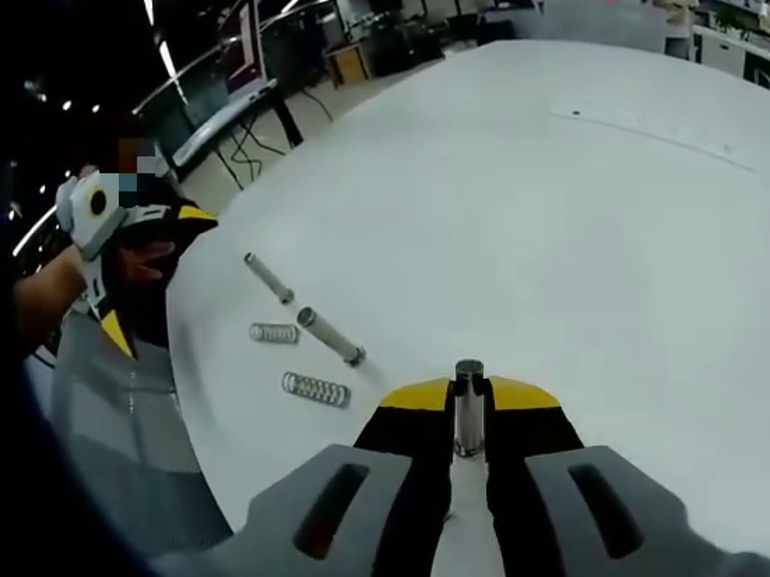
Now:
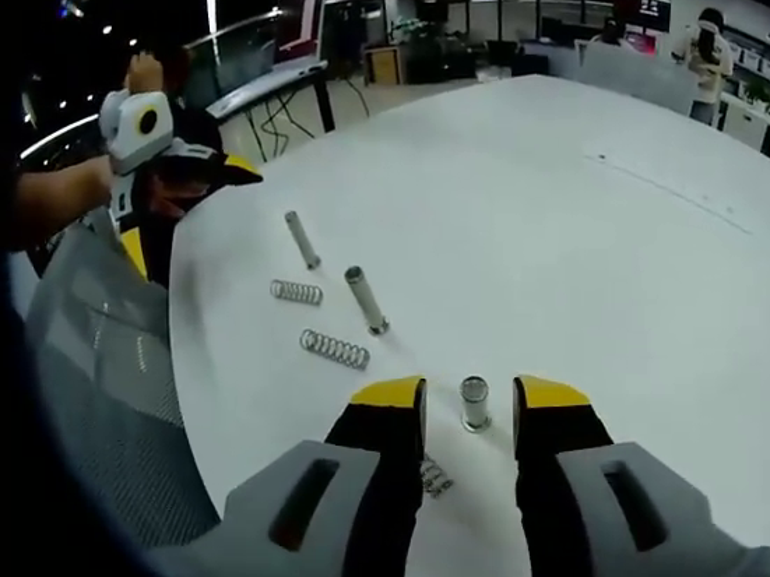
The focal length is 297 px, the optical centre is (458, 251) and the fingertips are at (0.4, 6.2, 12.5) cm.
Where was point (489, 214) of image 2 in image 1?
[460, 203]
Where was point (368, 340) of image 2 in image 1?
[346, 373]
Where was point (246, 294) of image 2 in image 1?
[234, 339]
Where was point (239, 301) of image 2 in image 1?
[229, 348]
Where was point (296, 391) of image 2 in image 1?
[290, 436]
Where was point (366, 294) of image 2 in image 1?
[328, 331]
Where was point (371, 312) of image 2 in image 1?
[340, 347]
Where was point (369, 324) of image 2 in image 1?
[344, 358]
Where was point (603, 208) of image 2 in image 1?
[586, 171]
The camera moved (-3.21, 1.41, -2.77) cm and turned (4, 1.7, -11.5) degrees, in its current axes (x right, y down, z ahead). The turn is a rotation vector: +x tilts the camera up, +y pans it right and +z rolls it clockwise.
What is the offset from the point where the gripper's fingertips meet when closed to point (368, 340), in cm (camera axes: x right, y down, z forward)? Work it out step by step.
Same point in image 1: (346, 373)
Lens distortion: too large to triangulate
Depth by eye ≈ 19.8 cm
Right of the camera ≈ -6.5 cm
Down from the camera ≈ 6.3 cm
Offset = (right, down, depth) - fingertips = (-6.5, 6.3, 19.8) - (0.4, 6.2, 12.5) = (-6.9, 0.1, 7.3) cm
Between the fingers? no
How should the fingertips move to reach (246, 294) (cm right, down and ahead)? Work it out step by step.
Same point in image 1: (234, 339)
Lens distortion: too large to triangulate
Depth by eye ≈ 23.4 cm
Right of the camera ≈ -20.8 cm
Down from the camera ≈ 4.1 cm
Offset = (right, down, depth) - fingertips = (-20.8, 4.1, 23.4) - (0.4, 6.2, 12.5) = (-21.2, -2.1, 10.9) cm
Between the fingers? no
